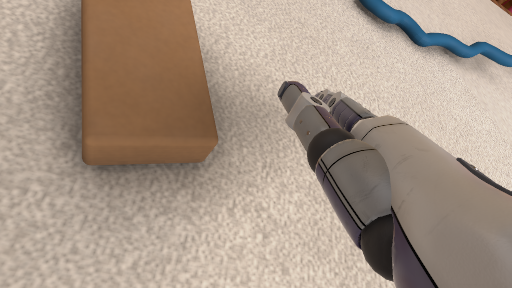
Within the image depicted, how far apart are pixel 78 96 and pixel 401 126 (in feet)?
0.66

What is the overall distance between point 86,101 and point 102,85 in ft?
0.05

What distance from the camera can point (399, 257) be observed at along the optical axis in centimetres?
7.9

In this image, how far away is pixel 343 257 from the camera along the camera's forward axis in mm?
249

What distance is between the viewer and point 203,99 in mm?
213

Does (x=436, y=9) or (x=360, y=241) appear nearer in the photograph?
(x=360, y=241)

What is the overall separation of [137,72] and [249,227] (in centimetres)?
13.1

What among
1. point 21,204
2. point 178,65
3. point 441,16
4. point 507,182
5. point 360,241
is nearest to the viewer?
point 360,241

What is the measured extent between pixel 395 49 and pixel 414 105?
108mm

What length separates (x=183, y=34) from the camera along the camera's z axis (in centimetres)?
23.2

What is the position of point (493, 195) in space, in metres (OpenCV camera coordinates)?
(0.059, 0.013, 0.076)

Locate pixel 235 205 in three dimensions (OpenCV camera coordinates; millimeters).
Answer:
(-15, 45, 226)

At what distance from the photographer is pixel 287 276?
0.22m

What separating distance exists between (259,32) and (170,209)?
0.721 feet

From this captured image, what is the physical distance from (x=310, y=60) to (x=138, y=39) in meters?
0.20

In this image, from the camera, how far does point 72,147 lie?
0.630ft

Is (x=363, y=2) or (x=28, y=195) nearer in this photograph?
(x=28, y=195)

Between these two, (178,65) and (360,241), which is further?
(178,65)

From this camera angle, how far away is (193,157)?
0.699 ft

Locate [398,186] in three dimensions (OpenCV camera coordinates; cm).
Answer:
(4.3, 1.3, 9.2)

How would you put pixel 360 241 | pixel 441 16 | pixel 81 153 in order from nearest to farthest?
pixel 360 241 < pixel 81 153 < pixel 441 16

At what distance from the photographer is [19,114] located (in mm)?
187

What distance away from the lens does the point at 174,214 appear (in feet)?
0.66
